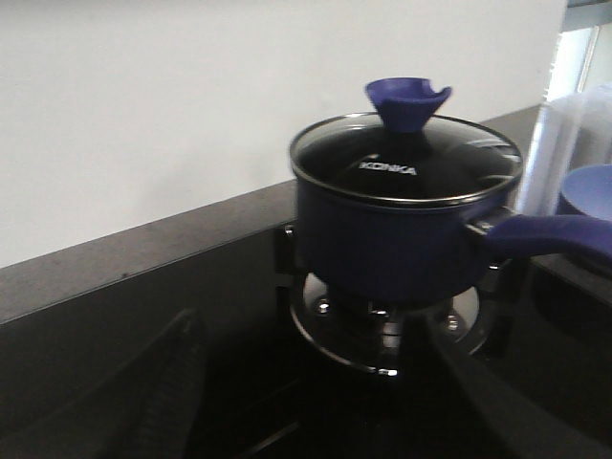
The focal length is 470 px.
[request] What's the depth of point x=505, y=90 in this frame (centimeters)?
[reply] 80.8
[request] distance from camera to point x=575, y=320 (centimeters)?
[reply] 39.5
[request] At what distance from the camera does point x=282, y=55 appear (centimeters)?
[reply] 56.1
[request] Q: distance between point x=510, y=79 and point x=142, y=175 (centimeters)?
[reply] 61.9
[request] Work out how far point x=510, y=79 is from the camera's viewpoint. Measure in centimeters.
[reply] 80.2
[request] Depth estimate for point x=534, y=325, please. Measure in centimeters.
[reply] 39.2
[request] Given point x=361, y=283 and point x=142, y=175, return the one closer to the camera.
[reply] point x=361, y=283
